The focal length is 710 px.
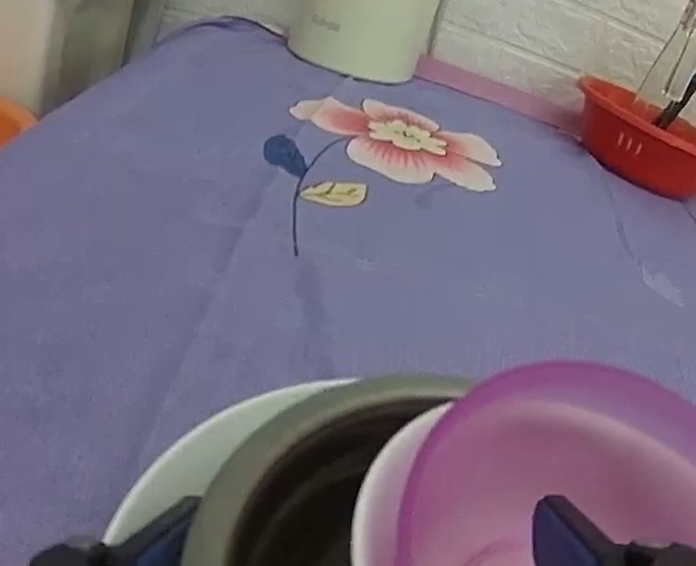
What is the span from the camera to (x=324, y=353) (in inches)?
11.15

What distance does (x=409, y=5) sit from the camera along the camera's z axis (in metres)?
0.629

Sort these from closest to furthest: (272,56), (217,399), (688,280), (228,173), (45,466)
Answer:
1. (45,466)
2. (217,399)
3. (228,173)
4. (688,280)
5. (272,56)

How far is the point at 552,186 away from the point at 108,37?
1.646 feet

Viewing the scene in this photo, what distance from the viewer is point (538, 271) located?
40.5 cm

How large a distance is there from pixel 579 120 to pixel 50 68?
21.69 inches

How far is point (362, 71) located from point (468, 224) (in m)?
0.284

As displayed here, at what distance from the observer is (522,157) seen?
1.914ft

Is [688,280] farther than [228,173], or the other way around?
[688,280]

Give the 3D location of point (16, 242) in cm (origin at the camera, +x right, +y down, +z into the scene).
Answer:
(-14.5, -2.0, 28.7)

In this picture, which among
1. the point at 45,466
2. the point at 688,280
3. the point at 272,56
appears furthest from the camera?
the point at 272,56

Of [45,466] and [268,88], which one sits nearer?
[45,466]

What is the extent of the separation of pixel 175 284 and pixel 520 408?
181 millimetres

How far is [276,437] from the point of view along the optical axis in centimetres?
14.3

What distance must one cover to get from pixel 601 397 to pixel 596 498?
28mm

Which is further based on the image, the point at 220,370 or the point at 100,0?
the point at 100,0

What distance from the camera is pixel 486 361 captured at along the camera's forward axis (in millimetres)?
311

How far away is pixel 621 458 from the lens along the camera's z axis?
0.160 meters

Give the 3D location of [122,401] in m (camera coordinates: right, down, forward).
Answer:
(-0.077, 0.039, 0.231)

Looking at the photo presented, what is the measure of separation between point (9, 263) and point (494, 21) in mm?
628

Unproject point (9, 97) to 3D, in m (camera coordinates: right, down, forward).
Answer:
(-0.317, -0.175, 0.593)

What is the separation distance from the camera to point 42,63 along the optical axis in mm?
580

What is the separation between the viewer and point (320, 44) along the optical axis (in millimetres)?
647
